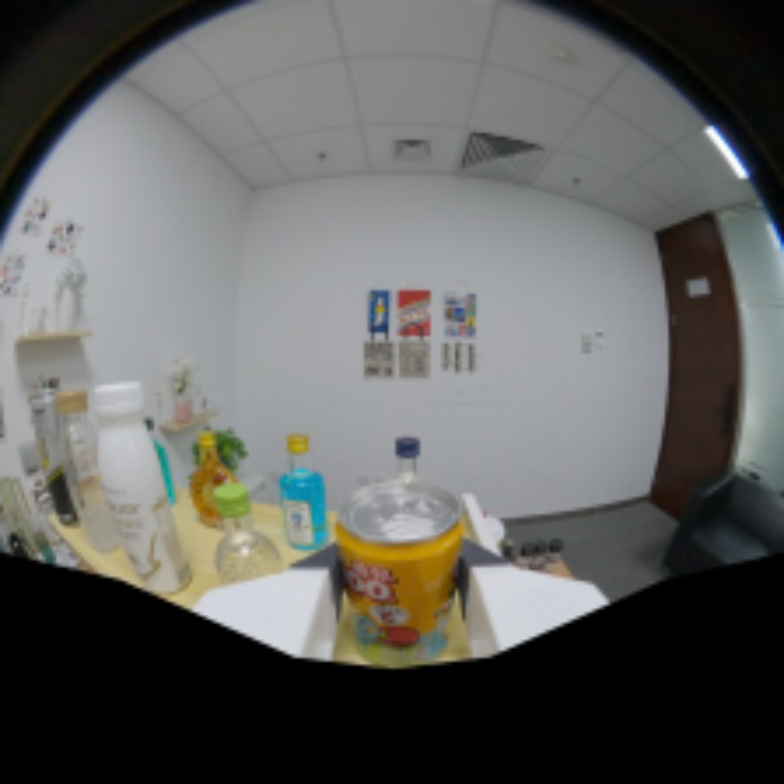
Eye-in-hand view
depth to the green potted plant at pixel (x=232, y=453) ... 1324 mm
